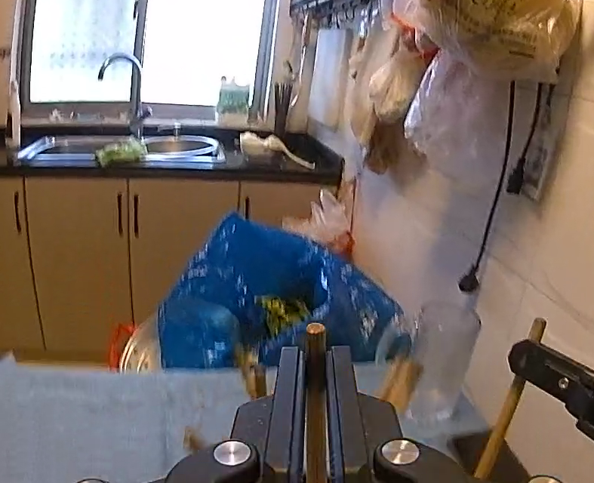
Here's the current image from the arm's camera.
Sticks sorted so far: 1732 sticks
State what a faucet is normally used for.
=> It is used to turn a flow of water on and off.
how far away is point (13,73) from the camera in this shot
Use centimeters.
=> 165.0
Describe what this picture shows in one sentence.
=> A gripper holds a wooden stick in a kitchen, with a big blue bag ahead of it, a sink under a window, and plastic bags hanging on the right-hand wall.
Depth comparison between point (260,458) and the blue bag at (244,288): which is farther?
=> blue bag at (244,288)
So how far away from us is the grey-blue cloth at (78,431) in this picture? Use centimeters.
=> 47.7
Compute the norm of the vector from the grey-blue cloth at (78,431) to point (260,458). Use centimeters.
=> 50.5
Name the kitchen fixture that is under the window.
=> A metal sink with a faucet.
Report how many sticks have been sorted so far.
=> So far, 1732 sticks have been sorted.
